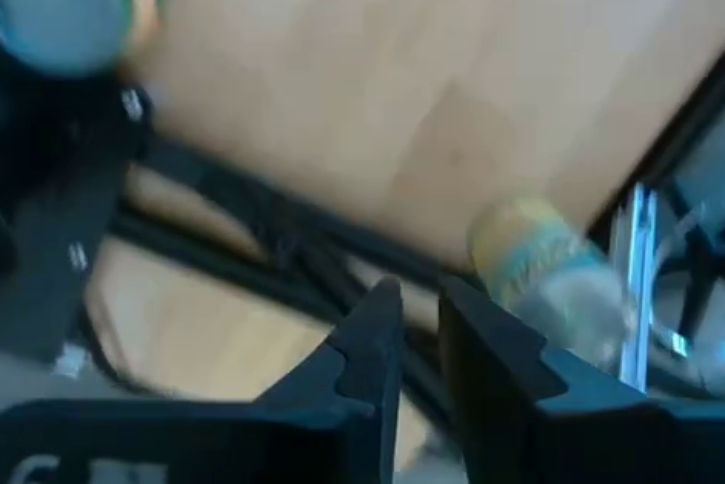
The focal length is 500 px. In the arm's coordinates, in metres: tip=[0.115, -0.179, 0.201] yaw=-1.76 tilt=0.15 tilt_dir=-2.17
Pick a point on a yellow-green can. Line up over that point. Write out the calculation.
Yellow-green can: at (548, 272)
Spot straight below the gripper: (336, 105)
Offset right in the picture ≈ 0.099 m
Offset up in the picture ≈ -0.067 m
Picture right, in the arm's axes = (cos(yaw), sin(yaw)) = (cos(-1.76), sin(-1.76)) = (-0.188, -0.982)
Picture up, in the arm's axes = (-sin(yaw), cos(yaw)) = (0.982, -0.188)
Move = offset right × picture right + offset up × picture up = 0.099 × (-0.188, -0.982) + (-0.067) × (0.982, -0.188) = (-0.084, -0.085) m
Target = tip + move = (0.115, -0.179) + (-0.084, -0.085) = (0.031, -0.264) m
Length of the move = √((-0.084)² + (-0.085)²) = 0.120 m
Already lined up (within 0.02 m)? 0.120 ≥ 0.02, so no
